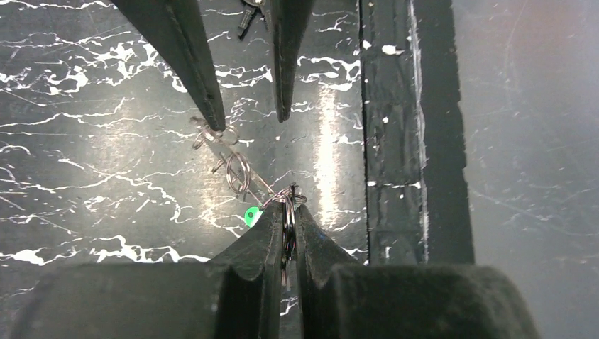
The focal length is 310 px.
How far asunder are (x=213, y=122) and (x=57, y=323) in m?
0.11

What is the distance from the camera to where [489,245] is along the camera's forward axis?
1.139 ft

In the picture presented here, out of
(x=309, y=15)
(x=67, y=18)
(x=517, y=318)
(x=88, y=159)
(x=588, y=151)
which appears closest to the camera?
(x=517, y=318)

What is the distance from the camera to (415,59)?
376 millimetres

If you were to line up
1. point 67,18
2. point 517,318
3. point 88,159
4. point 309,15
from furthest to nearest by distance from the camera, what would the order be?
point 67,18 > point 88,159 > point 309,15 > point 517,318

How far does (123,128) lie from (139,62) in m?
0.08

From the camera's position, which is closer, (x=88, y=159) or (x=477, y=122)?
(x=88, y=159)

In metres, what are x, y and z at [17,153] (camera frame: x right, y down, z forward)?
(-0.294, -0.017, 0.311)

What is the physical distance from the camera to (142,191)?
12.51 inches

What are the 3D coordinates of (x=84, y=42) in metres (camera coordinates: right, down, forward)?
(-0.241, -0.142, 0.338)

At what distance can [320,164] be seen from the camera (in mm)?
343

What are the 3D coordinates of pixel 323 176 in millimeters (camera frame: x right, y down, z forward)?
(26, 8, 341)

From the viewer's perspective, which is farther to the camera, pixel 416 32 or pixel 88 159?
pixel 416 32

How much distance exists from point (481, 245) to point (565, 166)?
0.496 feet

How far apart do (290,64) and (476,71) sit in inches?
14.21

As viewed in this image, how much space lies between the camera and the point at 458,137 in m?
0.36

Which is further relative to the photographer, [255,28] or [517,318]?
[255,28]

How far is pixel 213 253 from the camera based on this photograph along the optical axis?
0.32 meters

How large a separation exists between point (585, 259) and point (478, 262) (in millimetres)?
131

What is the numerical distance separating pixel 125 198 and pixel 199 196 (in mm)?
76

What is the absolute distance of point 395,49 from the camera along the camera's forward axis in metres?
0.38

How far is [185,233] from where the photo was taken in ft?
1.03

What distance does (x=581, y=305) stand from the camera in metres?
0.35
